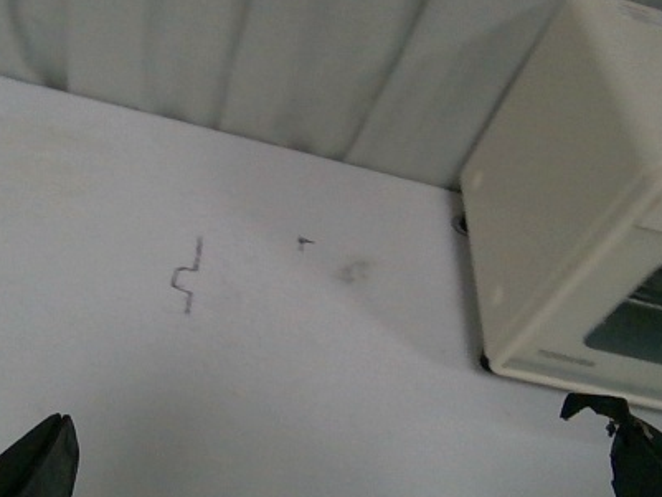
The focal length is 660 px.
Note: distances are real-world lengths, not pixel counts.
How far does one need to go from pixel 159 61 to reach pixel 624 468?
0.487 metres

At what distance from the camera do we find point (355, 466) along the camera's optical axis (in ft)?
1.293

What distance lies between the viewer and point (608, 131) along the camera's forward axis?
37.4 centimetres

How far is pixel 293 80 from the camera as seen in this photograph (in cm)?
52.1

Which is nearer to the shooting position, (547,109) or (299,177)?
(547,109)

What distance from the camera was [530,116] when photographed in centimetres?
46.9

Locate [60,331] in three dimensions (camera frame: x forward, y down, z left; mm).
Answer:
(394, 51, 168)

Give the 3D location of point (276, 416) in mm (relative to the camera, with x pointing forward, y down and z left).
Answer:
(401, 104, 34)

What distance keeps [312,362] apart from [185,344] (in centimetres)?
8.5

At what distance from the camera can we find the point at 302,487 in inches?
14.68

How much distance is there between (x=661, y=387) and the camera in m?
0.450

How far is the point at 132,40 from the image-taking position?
50.0 cm

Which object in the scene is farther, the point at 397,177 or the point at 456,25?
the point at 397,177

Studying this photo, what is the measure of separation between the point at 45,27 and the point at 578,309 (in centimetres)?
43.2

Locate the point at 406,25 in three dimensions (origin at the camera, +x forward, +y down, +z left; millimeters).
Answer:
(481, -158, -53)

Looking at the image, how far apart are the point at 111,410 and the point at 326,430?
131 millimetres

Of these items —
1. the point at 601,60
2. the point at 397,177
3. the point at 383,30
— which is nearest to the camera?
the point at 601,60

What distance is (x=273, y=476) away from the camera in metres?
0.373

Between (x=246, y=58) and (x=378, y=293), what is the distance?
0.205 meters

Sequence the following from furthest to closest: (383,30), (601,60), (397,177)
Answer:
1. (397,177)
2. (383,30)
3. (601,60)

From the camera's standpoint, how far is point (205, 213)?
0.499 m

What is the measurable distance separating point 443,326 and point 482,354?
0.035 m

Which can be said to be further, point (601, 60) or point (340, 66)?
point (340, 66)
